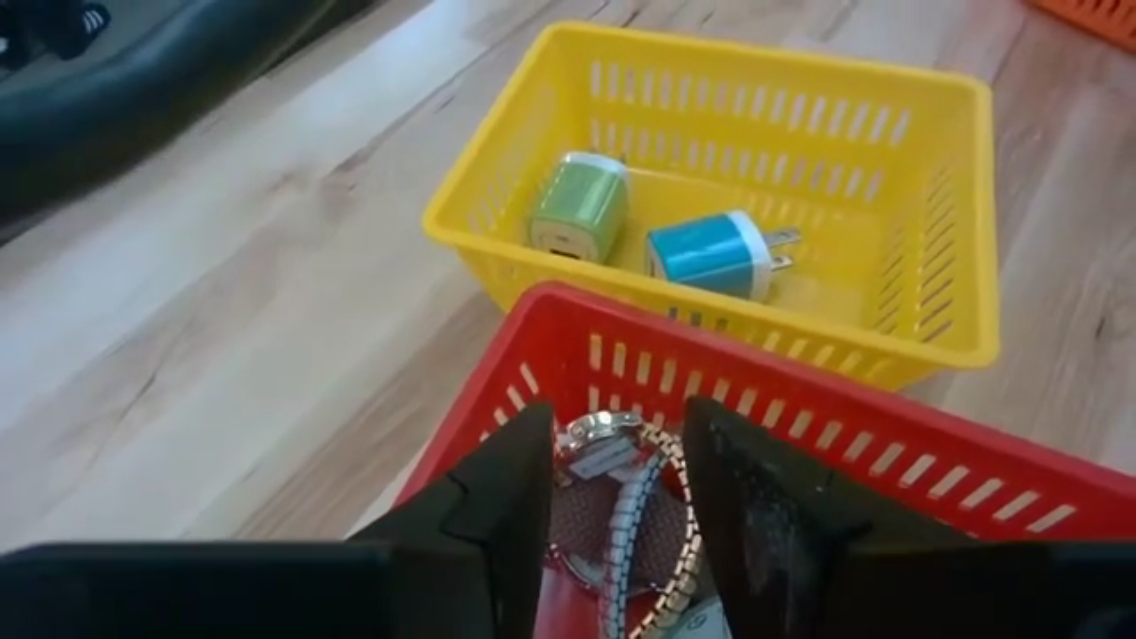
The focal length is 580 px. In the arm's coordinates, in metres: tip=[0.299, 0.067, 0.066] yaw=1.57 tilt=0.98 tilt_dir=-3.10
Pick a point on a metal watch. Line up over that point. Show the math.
Metal watch: at (625, 517)
Where the gripper would land: (624, 495)
Gap right in the picture ≈ 0.000 m
Gap up in the picture ≈ -0.006 m
Picture right, in the arm's axes = (cos(yaw), sin(yaw)) = (cos(1.57), sin(1.57)) = (0.001, 1.000)
Picture up, in the arm's axes = (-sin(yaw), cos(yaw)) = (-1.000, 0.001)
Move = gap right × picture right + gap up × picture up = 0.000 × (0.001, 1.000) + (-0.006) × (-1.000, 0.001) = (0.006, 0.000) m
Goal = tip + move = (0.299, 0.067) + (0.006, 0.000) = (0.305, 0.067) m
Distance to move = √(0.006² + 0.000²) = 0.006 m
Lined up to begin with (within 0.02 m)? 0.006 < 0.02, so yes
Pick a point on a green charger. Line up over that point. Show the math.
Green charger: at (581, 206)
Where the gripper would land: (624, 495)
Gap right in the picture ≈ -0.010 m
Gap up in the picture ≈ 0.103 m
Picture right, in the arm's axes = (cos(yaw), sin(yaw)) = (cos(1.57), sin(1.57)) = (0.001, 1.000)
Picture up, in the arm's axes = (-sin(yaw), cos(yaw)) = (-1.000, 0.001)
Move = gap right × picture right + gap up × picture up = -0.010 × (0.001, 1.000) + 0.103 × (-1.000, 0.001) = (-0.103, -0.010) m
Goal = tip + move = (0.299, 0.067) + (-0.103, -0.010) = (0.196, 0.057) m
Distance to move = √((-0.103)² + (-0.010)²) = 0.103 m
Lined up to begin with (within 0.02 m)? 0.103 ≥ 0.02, so no
